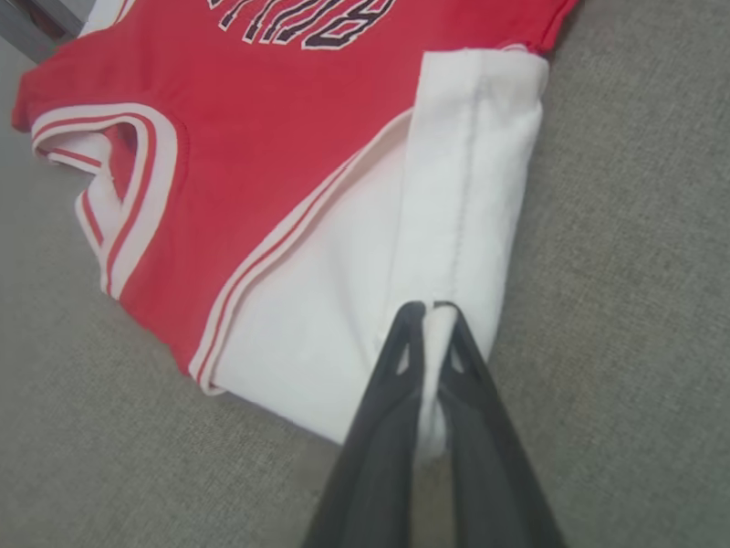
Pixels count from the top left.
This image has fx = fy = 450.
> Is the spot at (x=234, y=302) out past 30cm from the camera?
No.
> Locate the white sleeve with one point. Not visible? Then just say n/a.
(x=439, y=208)
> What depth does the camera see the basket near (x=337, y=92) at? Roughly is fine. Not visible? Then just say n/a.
n/a
